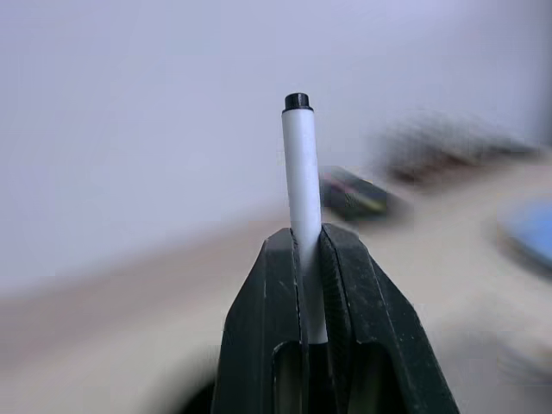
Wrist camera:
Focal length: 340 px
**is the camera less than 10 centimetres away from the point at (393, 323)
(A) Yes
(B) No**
A

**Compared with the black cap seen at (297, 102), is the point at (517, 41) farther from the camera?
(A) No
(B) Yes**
B

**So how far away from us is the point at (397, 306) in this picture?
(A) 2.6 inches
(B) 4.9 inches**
A

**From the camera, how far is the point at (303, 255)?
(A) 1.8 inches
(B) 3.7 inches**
B

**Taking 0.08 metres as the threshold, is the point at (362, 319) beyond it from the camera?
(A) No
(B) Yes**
A

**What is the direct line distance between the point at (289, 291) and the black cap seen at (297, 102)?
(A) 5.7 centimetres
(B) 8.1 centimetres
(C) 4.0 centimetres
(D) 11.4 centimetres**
A

